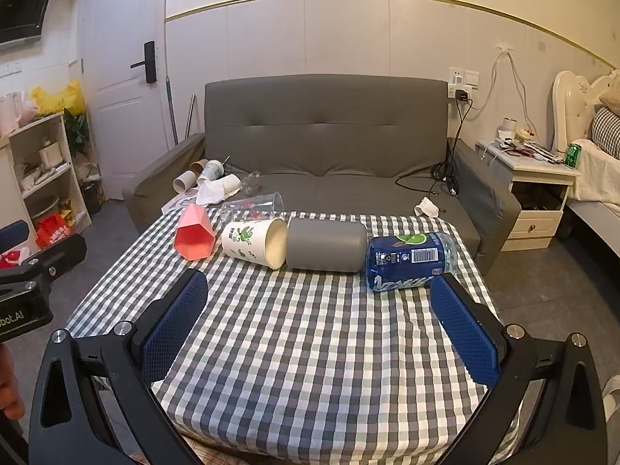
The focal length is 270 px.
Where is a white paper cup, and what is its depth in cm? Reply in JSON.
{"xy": [255, 242], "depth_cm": 34.4}
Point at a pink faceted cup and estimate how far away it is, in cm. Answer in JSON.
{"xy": [193, 235], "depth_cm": 38.9}
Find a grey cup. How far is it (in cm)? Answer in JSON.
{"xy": [326, 244], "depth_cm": 33.9}
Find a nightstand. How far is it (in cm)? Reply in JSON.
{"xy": [533, 181], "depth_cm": 89.4}
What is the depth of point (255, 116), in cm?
118.9
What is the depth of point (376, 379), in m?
0.216
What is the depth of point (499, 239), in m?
0.739
